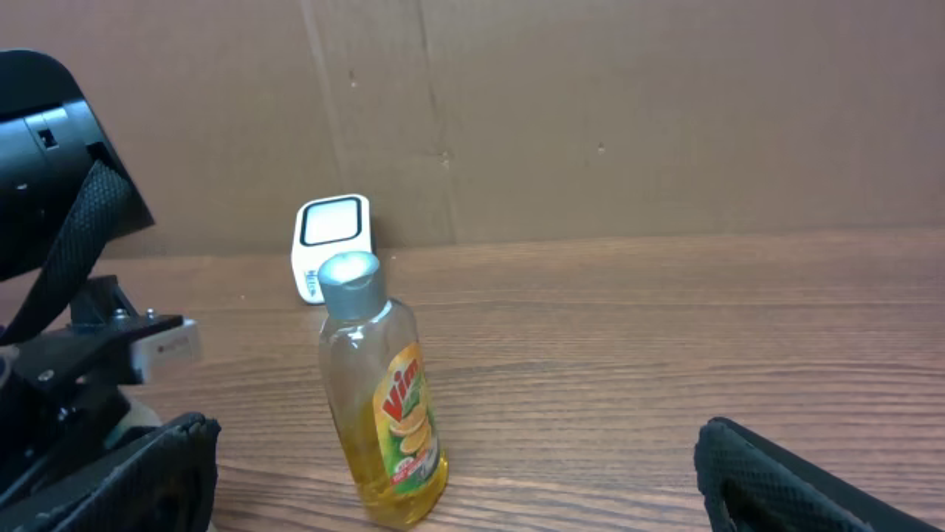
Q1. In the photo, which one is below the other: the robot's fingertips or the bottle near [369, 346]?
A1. The robot's fingertips

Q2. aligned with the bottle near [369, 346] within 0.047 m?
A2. Nope

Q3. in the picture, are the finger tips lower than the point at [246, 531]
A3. Nope

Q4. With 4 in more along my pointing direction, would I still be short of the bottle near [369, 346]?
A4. Yep

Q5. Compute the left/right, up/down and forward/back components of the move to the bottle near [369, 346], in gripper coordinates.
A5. Left: 0.050 m, down: 0.066 m, forward: 0.129 m

